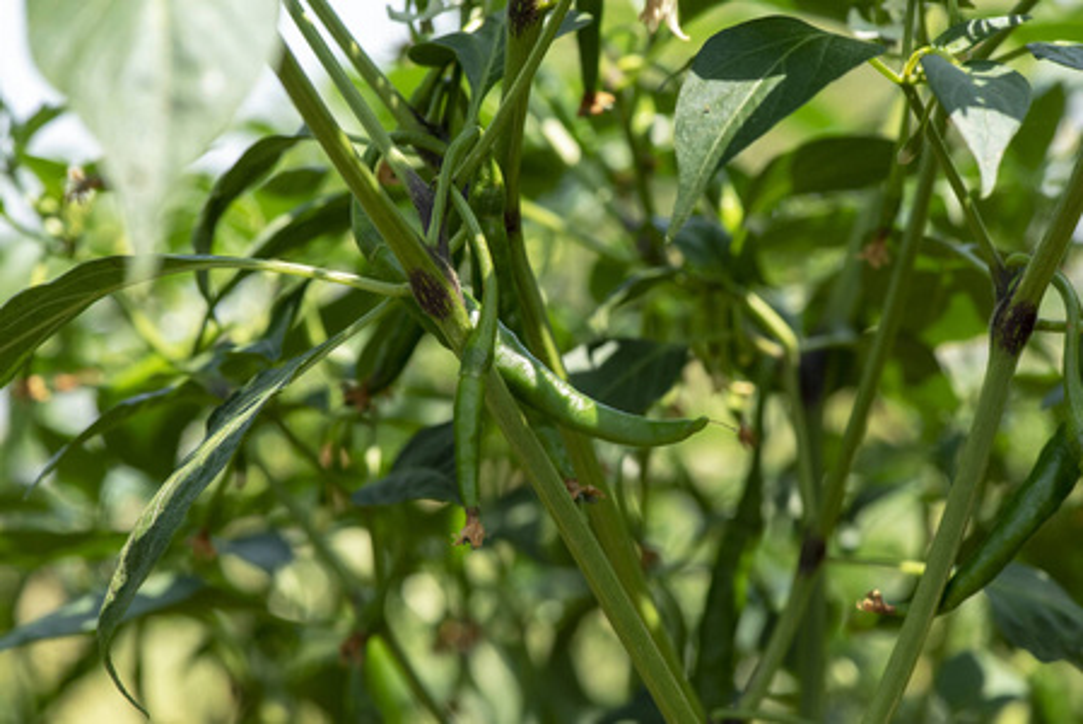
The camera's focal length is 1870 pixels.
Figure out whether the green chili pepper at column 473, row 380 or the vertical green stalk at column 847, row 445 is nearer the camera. Looks like the green chili pepper.
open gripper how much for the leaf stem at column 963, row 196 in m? 0.003m or so.
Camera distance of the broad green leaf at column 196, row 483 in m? 0.524m, roughly.
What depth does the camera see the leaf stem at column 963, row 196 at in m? 0.556m, roughly.
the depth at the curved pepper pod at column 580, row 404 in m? I'd estimate 0.523m.
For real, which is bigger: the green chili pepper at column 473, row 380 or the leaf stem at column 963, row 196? the green chili pepper
